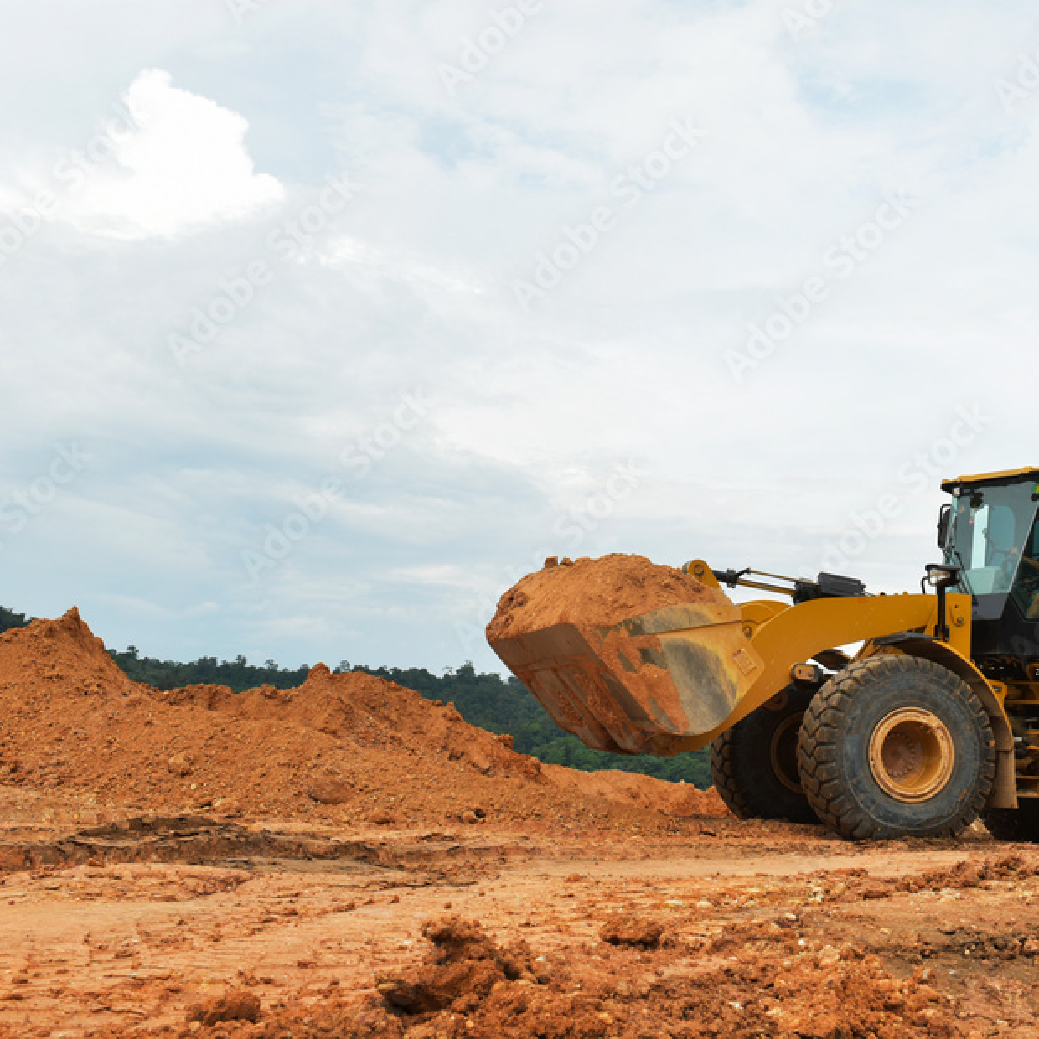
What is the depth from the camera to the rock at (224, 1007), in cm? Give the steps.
Edge pixels: (188, 1012), (261, 1003)
Actual size across the view ≈ 23.9 cm
Apparent size = √((261 - 188)² + (1012 - 1003)²) = 74 px
Focal length ≈ 1310 px
Distance = focal length · actual size / apparent size = 1310 · 23.9 / 74 = 423.1 cm
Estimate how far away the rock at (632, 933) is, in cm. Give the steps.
Edge pixels: (601, 928), (663, 934)
Actual size across the view ≈ 25.7 cm
Apparent size = √((663 - 601)² + (934 - 928)²) = 62 px
Distance = focal length · actual size / apparent size = 1310 · 25.7 / 62 = 543.0 cm
